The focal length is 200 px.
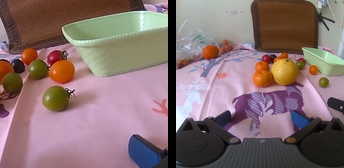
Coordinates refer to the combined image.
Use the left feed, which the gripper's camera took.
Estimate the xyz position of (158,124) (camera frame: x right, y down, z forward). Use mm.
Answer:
(66, 35, 165)

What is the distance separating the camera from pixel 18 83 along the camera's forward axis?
0.847 ft

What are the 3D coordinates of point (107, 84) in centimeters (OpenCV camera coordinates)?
(2.9, 0.0, 24.0)

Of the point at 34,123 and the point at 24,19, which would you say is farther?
the point at 24,19

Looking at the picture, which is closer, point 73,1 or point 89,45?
point 89,45

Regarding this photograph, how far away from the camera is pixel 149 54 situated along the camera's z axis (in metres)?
0.24

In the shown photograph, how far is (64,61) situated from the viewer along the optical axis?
262 mm

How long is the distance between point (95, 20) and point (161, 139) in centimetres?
27.6

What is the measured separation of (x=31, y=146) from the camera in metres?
0.17

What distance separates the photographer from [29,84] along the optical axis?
10.55 inches

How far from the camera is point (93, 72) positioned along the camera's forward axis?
26.3 centimetres

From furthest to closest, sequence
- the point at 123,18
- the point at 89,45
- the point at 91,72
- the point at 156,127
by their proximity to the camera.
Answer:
the point at 123,18, the point at 91,72, the point at 89,45, the point at 156,127

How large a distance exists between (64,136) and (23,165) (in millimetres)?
45

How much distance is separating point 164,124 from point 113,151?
0.05 m

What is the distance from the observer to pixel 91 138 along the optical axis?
16.6 centimetres

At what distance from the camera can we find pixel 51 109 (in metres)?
0.20

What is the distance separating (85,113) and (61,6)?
39.3cm

